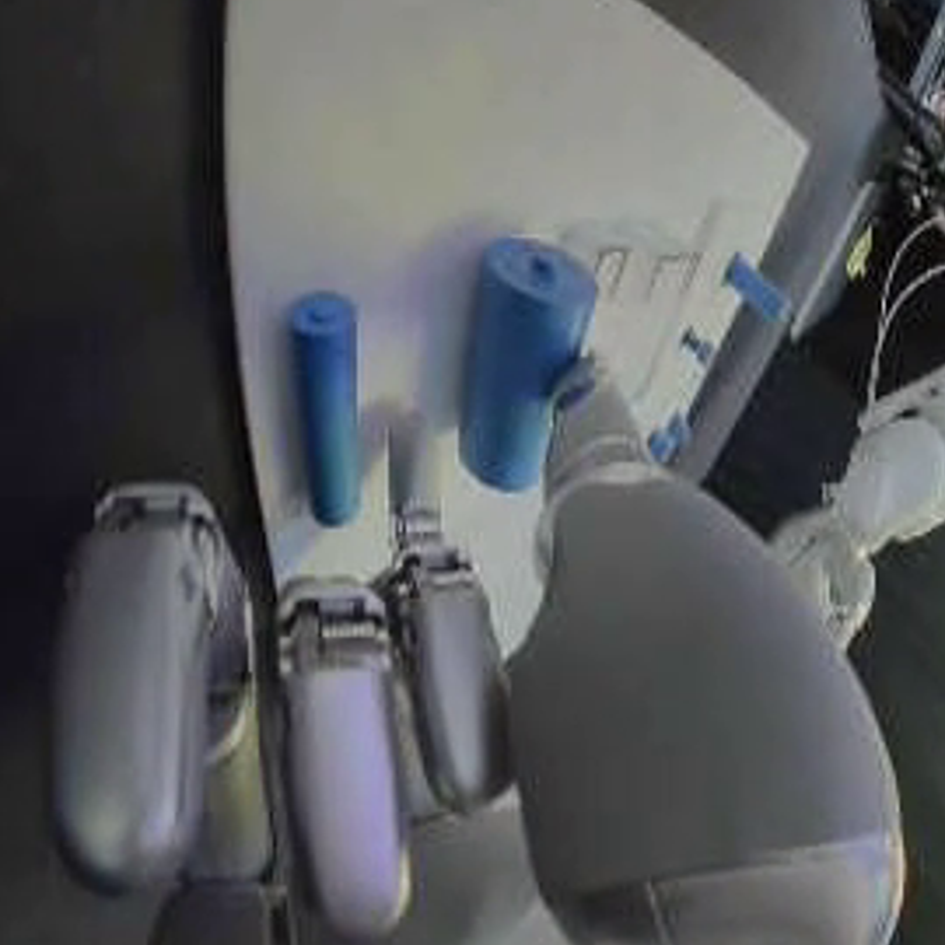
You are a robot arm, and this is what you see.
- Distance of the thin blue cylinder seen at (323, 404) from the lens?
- 9.4cm
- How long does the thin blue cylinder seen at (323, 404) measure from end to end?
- 4.7cm
